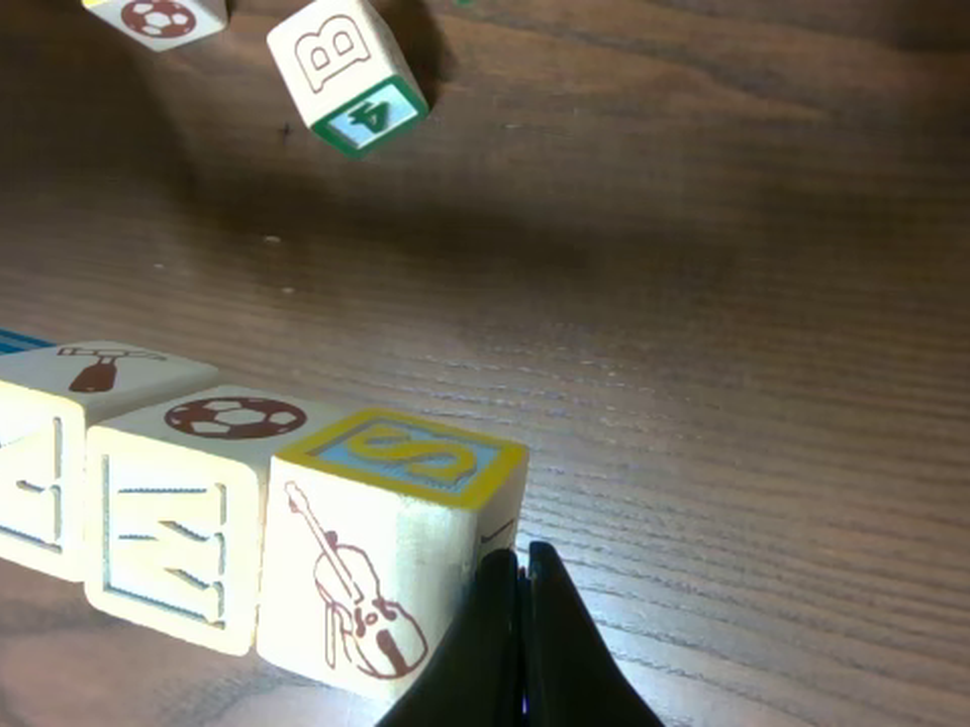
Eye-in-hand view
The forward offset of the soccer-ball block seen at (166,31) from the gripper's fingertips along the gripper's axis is 162 mm.
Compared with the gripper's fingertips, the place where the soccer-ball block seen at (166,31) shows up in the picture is higher.
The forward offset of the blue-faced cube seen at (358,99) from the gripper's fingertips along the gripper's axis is 117 mm.
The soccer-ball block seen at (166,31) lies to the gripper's left.
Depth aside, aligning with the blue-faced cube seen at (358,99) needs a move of 40 mm left and 62 mm up.
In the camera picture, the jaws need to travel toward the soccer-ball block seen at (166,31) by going up.
